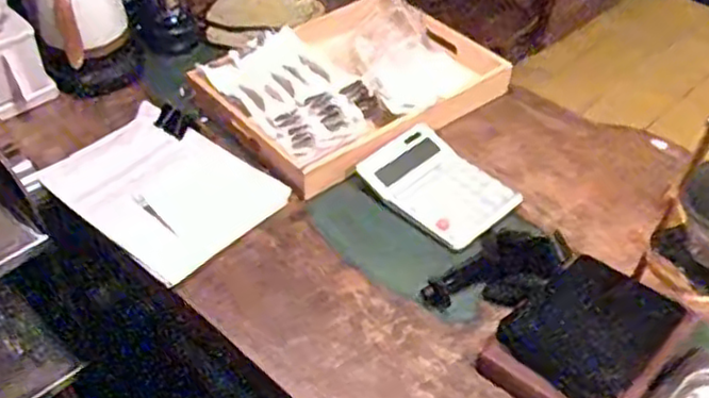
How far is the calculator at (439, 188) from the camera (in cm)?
99.3
